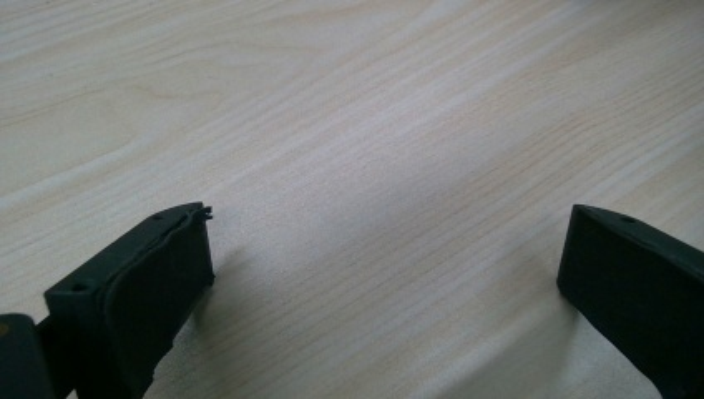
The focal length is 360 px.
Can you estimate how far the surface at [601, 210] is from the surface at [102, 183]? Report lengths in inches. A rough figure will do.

5

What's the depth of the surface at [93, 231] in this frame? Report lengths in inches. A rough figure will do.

4

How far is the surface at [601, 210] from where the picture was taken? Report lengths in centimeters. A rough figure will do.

8

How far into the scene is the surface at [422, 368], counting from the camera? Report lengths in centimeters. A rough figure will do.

9

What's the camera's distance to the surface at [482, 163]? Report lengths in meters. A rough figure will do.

0.11

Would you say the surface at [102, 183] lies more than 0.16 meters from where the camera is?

no

